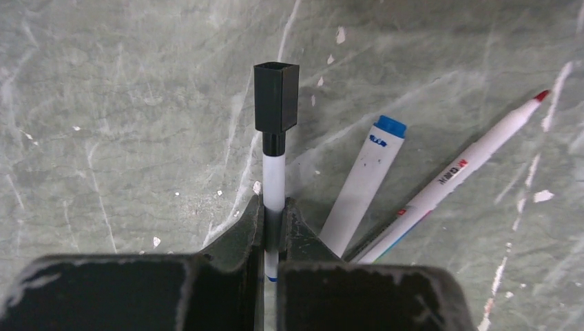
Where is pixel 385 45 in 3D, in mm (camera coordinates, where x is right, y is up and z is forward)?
(42, 54, 132)

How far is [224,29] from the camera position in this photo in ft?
0.435

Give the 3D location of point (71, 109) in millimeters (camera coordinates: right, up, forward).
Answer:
(-110, 29, 147)

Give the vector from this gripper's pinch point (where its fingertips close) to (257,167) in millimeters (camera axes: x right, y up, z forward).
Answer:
(-11, 18, 1)

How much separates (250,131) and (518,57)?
12.6cm

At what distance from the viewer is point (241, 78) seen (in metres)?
0.139

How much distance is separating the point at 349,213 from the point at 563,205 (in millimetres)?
110

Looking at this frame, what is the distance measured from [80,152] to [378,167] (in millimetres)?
150

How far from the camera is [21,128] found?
15.1 cm

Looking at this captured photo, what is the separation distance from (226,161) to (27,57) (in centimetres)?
10.6

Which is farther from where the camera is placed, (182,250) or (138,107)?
(182,250)

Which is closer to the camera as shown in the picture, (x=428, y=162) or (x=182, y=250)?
(x=428, y=162)

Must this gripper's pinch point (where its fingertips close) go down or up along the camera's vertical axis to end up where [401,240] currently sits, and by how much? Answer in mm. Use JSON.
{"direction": "down", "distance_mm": 22}

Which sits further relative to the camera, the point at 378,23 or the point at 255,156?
the point at 255,156

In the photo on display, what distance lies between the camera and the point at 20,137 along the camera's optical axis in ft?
0.501

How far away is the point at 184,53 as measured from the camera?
136 millimetres

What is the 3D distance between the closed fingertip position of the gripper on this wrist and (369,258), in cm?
5.5

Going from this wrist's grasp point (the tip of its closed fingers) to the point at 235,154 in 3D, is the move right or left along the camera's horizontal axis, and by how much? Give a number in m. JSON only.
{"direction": "left", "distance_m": 0.022}

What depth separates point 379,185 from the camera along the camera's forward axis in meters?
0.150

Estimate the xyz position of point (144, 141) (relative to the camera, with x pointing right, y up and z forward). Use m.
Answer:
(-0.074, 0.013, 0.150)

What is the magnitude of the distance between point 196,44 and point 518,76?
14.6 cm

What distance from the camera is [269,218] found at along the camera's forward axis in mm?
124

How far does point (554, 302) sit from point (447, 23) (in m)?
0.165

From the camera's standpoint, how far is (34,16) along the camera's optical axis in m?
0.135

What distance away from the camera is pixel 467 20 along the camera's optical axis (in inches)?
5.00
